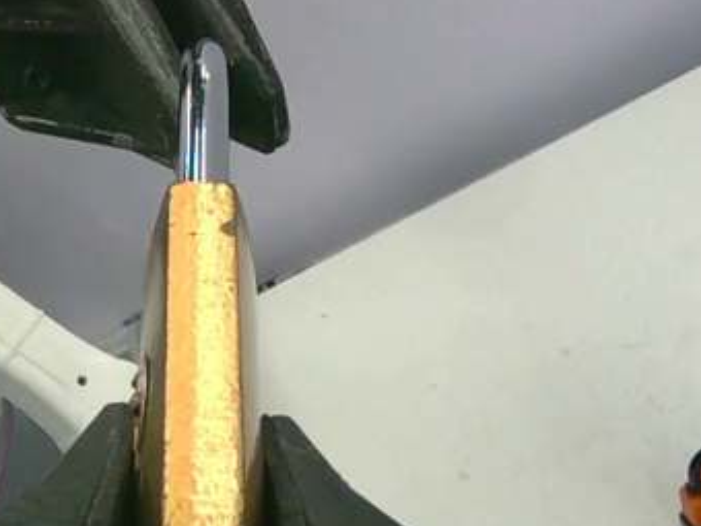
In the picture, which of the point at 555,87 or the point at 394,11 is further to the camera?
the point at 555,87

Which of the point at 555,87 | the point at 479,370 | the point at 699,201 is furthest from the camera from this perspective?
the point at 555,87

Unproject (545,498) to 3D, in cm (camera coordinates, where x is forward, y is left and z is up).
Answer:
(58.9, -12.3, -15.1)

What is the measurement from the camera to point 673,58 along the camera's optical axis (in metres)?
0.89

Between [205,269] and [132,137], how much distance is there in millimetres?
82

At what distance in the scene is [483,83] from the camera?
2.770ft

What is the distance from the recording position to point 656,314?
2.184 feet

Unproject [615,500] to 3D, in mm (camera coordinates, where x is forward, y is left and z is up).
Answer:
(574, -161, -147)

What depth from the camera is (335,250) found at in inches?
35.44

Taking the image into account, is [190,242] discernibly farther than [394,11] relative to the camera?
No

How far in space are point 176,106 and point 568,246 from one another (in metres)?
0.62

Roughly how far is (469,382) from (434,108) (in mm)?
281

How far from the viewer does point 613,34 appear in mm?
856

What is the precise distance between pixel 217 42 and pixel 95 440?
0.257ft

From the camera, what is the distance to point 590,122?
2.947ft

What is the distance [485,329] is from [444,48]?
10.15 inches

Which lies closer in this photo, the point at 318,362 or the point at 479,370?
the point at 479,370

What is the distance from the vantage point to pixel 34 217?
783 mm

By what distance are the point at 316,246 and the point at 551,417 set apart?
333 millimetres

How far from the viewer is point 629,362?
64.4cm

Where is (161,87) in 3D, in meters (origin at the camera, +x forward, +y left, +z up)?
(0.162, 0.035, 0.032)

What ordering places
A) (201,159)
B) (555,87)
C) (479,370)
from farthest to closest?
(555,87), (479,370), (201,159)

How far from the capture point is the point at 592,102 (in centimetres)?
89.2
